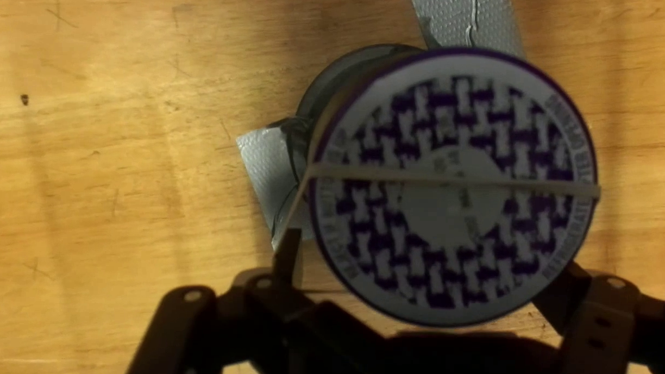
What is the direct line distance between the spot at pixel <99, 298> and the spot at pixel <195, 62> (inches)?
Roughly 6.1 inches.
If you stretched a string from the spot at pixel <190, 206> straight to the spot at pixel <189, 261>, how long would it be (inches)?
Close to 1.3 inches.
Locate the lid and estimate the distance from the camera (inches).
<455, 224>, 3.7 inches
